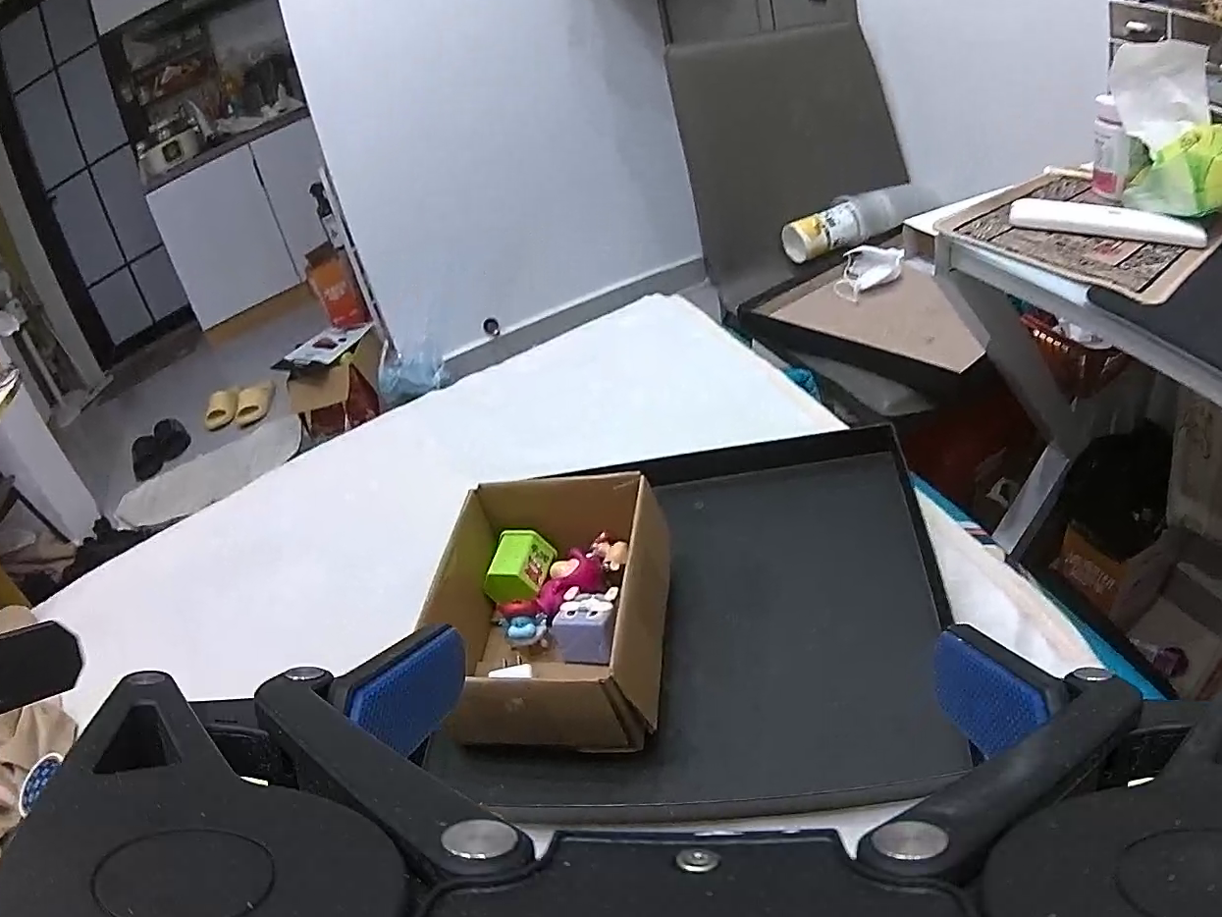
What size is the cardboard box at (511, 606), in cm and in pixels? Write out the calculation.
Real size ≈ 17.9 cm
Endpoints: (425, 601), (664, 615)
Apparent size = √((664 − 425)² + (615 − 601)²) = 239 px
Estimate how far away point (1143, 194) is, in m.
0.490
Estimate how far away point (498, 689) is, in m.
0.443
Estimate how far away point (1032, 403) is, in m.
0.756
